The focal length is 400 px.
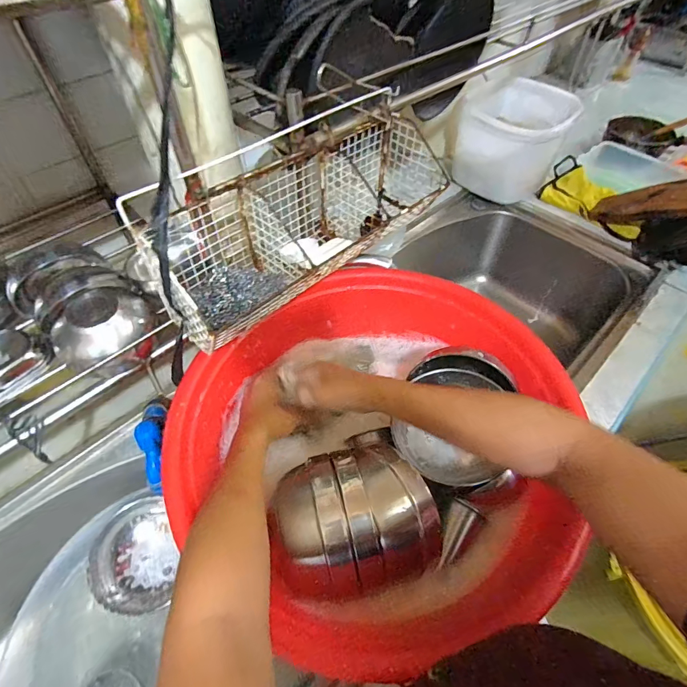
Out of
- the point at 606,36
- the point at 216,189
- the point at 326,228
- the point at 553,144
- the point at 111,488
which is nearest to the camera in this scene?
the point at 216,189

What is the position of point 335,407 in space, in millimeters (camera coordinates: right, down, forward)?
(-9, 72, 455)

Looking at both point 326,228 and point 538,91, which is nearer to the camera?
point 326,228

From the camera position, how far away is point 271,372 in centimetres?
51.6

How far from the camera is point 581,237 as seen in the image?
88.8 centimetres

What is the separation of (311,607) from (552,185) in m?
1.010

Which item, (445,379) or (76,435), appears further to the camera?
(76,435)

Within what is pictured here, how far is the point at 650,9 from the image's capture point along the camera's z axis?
1.797 m

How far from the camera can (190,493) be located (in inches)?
15.47

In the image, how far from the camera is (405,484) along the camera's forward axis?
0.387 m

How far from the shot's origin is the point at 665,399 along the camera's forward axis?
1045 millimetres

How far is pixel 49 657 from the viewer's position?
541 millimetres

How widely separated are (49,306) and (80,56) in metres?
0.399

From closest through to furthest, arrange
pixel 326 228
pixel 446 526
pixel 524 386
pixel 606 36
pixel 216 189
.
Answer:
1. pixel 216 189
2. pixel 446 526
3. pixel 524 386
4. pixel 326 228
5. pixel 606 36

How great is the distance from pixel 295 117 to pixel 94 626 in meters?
0.754

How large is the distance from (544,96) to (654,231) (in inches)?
15.18

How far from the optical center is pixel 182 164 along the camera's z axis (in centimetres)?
37.8

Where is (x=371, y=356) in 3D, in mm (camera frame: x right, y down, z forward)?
(42, 20, 611)

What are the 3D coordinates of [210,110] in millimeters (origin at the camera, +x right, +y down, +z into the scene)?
(-152, -266, 457)

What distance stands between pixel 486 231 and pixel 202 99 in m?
0.747

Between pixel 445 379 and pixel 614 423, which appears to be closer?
pixel 445 379

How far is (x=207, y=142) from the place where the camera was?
1.546ft

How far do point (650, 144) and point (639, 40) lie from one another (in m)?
0.814
